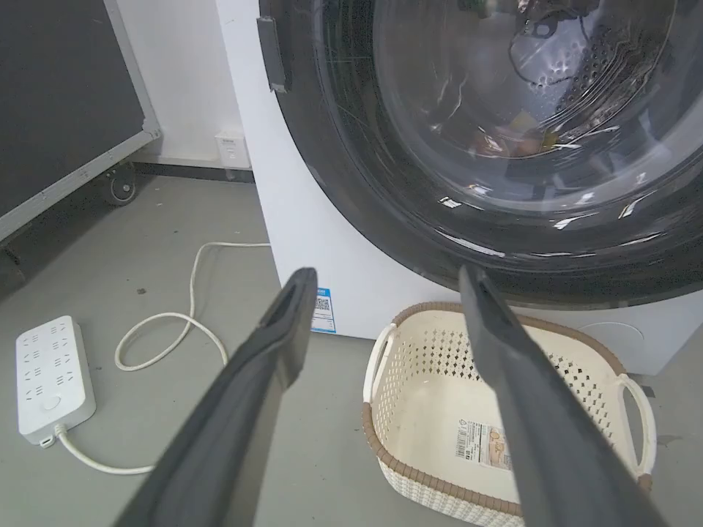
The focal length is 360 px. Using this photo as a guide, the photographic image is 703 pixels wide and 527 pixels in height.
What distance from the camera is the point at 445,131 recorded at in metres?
0.387

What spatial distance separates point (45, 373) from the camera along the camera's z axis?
62.9 cm

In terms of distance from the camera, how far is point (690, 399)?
0.505m

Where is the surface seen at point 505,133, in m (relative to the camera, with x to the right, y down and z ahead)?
(0.170, -0.144, 0.377)

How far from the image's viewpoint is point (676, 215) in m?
0.308

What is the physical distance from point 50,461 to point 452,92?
2.420ft

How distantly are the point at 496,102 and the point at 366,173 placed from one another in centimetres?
15.9

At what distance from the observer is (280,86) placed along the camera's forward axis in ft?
1.108

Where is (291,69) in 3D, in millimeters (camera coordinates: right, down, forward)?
(-56, -179, 332)

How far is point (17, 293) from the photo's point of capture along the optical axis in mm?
841

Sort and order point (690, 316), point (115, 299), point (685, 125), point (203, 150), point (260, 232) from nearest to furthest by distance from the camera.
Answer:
point (685, 125), point (690, 316), point (115, 299), point (260, 232), point (203, 150)

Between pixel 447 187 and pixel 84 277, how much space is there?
2.816 feet

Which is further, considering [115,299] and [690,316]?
[115,299]

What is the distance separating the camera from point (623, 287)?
34.2 centimetres

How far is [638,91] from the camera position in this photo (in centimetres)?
31.1

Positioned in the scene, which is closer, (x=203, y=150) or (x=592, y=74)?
(x=592, y=74)

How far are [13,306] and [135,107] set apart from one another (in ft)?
1.872

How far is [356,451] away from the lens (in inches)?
20.01

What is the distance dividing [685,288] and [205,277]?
2.731ft

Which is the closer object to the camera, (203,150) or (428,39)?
(428,39)

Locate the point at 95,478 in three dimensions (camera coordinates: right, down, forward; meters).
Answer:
(-0.353, 0.297, 0.521)

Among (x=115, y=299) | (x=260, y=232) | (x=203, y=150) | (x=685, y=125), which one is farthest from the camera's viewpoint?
(x=203, y=150)

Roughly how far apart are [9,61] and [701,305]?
4.072ft
